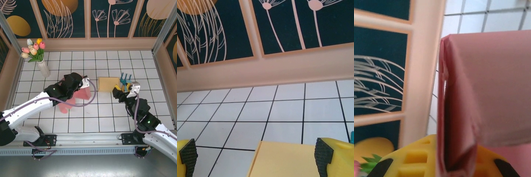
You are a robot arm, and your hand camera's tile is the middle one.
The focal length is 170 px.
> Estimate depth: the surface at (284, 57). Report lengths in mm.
~638mm
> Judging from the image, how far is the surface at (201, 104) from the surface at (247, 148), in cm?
~32.0cm
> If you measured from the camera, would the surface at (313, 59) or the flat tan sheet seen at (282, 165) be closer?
The flat tan sheet seen at (282, 165)
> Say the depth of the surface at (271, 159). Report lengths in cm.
~34.2cm
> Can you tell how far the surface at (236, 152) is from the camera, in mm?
~426mm
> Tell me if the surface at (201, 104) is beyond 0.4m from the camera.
Yes
